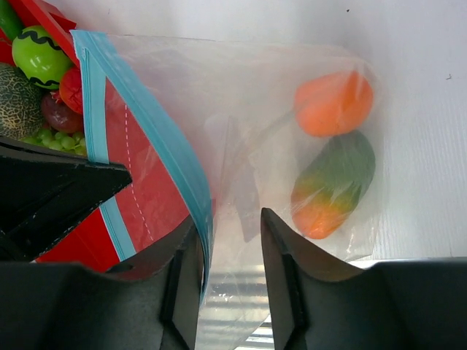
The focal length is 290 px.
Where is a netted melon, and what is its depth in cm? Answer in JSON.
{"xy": [22, 120], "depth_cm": 39.4}
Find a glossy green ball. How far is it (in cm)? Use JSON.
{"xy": [38, 55], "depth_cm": 36.6}
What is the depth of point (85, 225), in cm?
48.2
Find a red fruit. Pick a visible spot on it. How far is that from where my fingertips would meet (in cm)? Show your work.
Where the fingertips would meet: at (233, 215), depth ≈ 14.9 cm
Red fruit: at (70, 90), depth ≈ 36.7 cm
Forward = object depth - fingertip depth = 36.7 - 14.9 = 21.8 cm
Right of the fingertips ≈ -21.4 cm
Down from the fingertips ≈ -13.3 cm
Total distance = sqrt(forward^2 + right^2 + down^2) = sqrt(21.8^2 + (-21.4)^2 + (-13.3)^2) = 33.3 cm
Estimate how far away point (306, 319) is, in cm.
6.3
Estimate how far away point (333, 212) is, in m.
0.29
